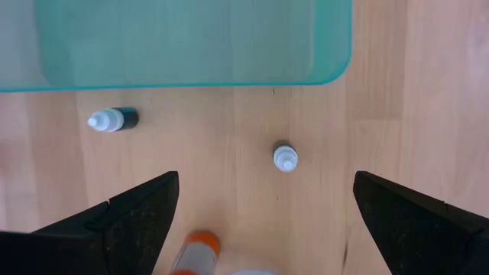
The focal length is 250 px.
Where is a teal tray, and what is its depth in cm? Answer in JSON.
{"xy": [80, 44], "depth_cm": 21.2}
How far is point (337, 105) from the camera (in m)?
0.209
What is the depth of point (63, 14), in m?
0.209
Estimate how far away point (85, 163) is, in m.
0.225
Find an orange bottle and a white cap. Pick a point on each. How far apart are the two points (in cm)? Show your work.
Orange bottle: at (195, 260), depth ~ 18.8 cm
White cap: at (286, 157), depth ~ 17.8 cm
Offset across the image ~ 10.4 cm
Depth offset = 18.8 - 17.8 = 1.0 cm
Distance = sqrt(offset across the image**2 + depth offset**2) = sqrt(10.4**2 + 1.0**2) = 10.4 cm
